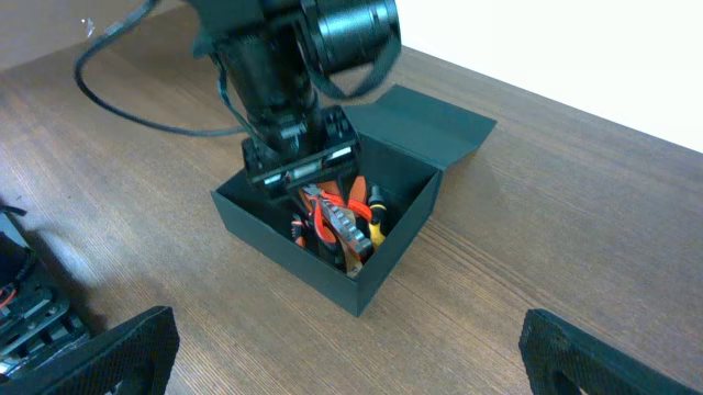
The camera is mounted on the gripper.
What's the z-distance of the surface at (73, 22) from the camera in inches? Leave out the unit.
31.1
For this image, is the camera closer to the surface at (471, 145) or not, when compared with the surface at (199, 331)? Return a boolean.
False
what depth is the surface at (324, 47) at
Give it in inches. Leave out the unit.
9.4
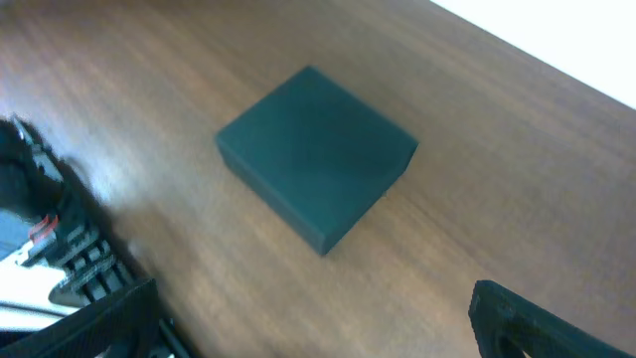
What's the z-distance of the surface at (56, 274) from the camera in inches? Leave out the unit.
16.5
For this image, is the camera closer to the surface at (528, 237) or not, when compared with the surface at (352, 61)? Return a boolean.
True
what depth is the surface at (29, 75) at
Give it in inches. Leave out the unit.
23.7
